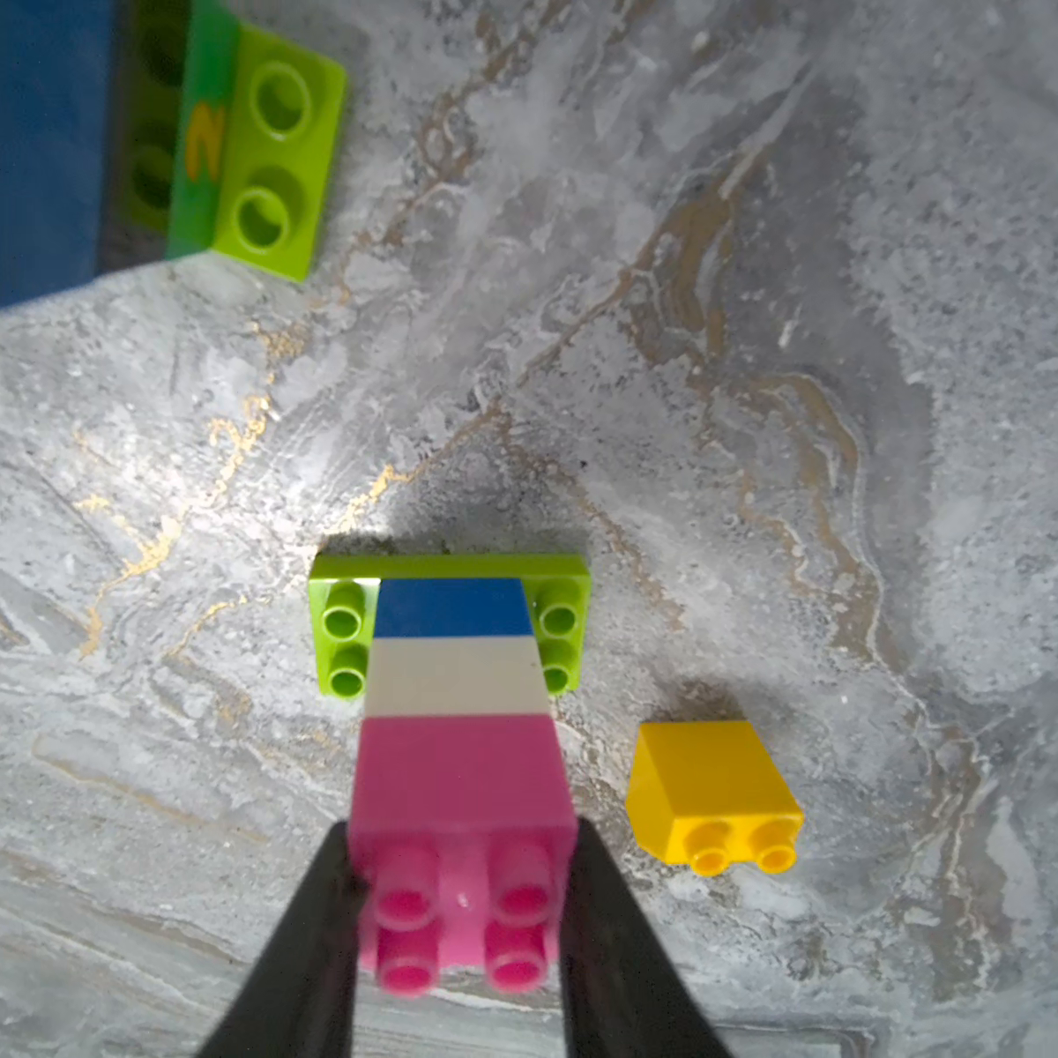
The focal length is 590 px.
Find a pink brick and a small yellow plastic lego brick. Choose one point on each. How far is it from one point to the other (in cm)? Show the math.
Pink brick: at (465, 824), depth ≈ 7.8 cm
Small yellow plastic lego brick: at (712, 806), depth ≈ 14.0 cm
Offset in the image plane ≈ 6.4 cm
Depth offset = 14.0 - 7.8 = 6.2 cm
Total distance = sqrt(offset in the image plane^2 + depth offset^2) = sqrt(6.4^2 + 6.2^2) = 8.9 cm
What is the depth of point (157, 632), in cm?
13.8
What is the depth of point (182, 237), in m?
0.083
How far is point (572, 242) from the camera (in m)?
0.106
